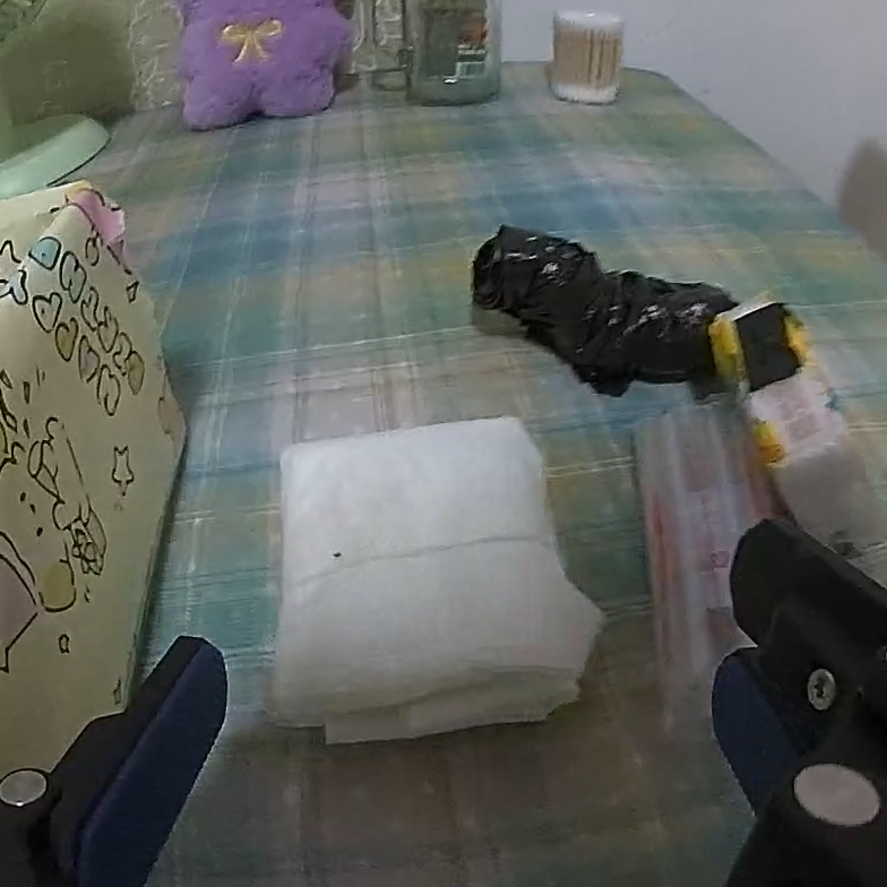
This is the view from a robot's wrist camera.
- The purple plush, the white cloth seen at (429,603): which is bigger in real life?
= purple plush
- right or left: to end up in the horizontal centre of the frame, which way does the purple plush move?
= right
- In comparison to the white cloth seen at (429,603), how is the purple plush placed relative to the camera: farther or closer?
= farther
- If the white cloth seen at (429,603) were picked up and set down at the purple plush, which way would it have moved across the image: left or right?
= left
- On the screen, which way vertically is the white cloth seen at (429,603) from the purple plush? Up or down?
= down
